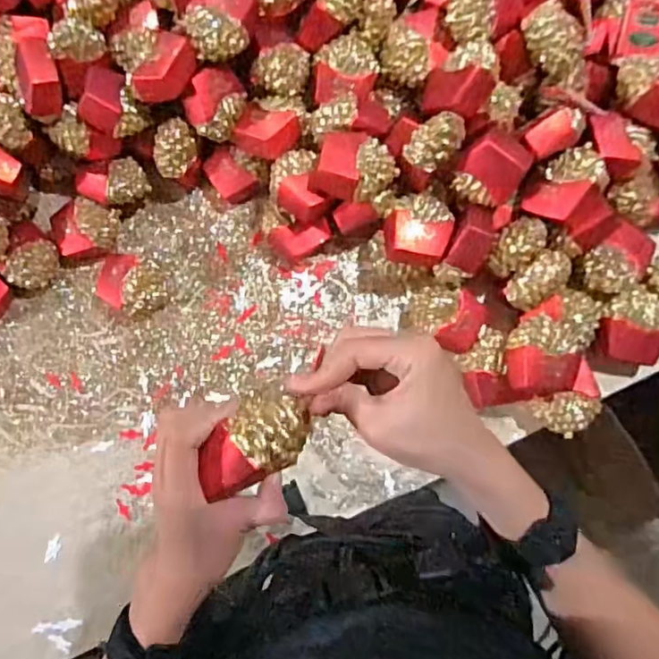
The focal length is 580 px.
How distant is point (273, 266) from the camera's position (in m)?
0.73

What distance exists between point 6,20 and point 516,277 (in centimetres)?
67.7

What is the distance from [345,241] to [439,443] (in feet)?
1.40

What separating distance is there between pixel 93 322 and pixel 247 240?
0.22m

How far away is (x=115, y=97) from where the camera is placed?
659mm

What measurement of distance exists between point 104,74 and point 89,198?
0.14m

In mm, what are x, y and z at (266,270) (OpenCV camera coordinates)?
(-83, -72, 727)

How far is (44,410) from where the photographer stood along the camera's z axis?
0.69 meters

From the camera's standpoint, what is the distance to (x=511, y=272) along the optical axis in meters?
0.70

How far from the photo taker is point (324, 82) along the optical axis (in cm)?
67.8

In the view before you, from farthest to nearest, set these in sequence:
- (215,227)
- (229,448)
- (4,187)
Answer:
(215,227)
(4,187)
(229,448)

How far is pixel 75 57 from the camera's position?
65.6 cm

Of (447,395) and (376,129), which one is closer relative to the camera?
(447,395)

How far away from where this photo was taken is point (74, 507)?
2.216 ft

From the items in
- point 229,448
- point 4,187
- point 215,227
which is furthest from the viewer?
point 215,227

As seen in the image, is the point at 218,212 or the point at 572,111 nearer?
the point at 572,111

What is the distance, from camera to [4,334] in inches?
27.42

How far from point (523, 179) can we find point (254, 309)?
337mm

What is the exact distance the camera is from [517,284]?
684 millimetres

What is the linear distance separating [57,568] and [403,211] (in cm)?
59.5

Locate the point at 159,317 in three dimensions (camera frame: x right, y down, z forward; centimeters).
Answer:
(-21.3, -1.4, 69.9)

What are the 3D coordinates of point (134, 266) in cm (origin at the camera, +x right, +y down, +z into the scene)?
(-23.7, -7.6, 68.0)
